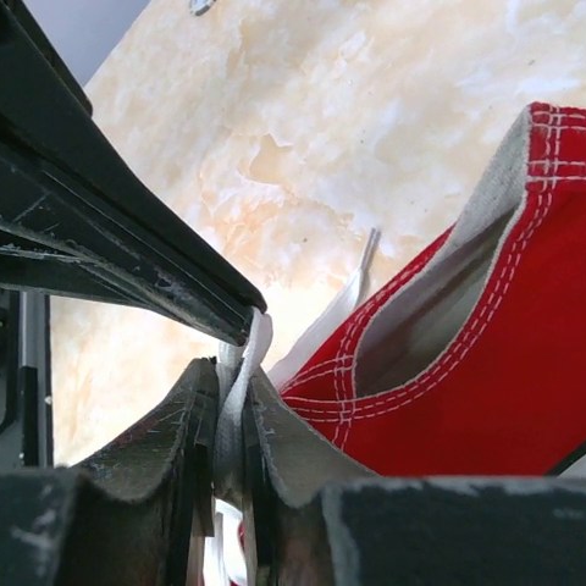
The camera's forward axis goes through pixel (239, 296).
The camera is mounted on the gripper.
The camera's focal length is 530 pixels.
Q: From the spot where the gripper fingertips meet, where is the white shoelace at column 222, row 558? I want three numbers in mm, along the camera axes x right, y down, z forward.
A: [-2, 70, 33]
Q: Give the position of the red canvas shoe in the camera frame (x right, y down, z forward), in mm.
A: [71, 13, 122]
